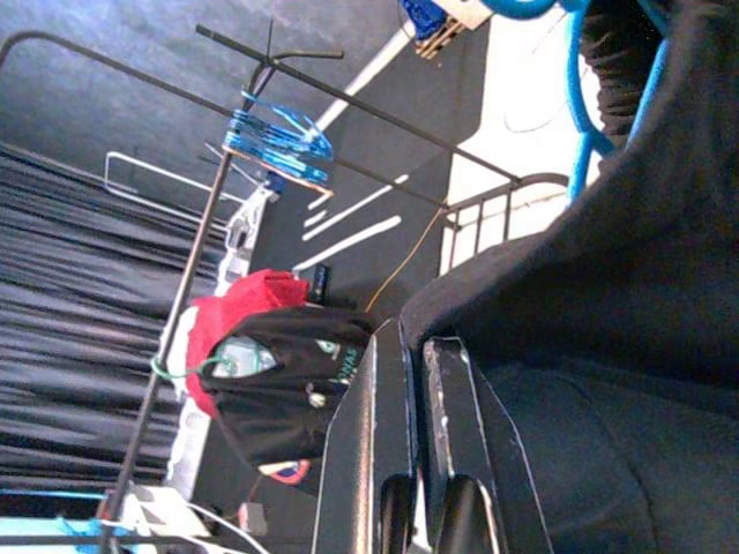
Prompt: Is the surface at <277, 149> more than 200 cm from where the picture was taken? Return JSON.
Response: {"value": false}

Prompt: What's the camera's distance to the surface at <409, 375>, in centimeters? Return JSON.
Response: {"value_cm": 8.1}

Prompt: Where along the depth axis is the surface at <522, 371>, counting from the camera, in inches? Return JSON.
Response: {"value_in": 4.5}

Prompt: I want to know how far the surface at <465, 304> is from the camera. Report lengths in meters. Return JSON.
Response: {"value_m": 0.090}

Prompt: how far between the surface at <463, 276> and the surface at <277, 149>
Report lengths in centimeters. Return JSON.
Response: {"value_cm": 85.9}

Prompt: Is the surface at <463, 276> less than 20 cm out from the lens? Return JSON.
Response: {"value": true}

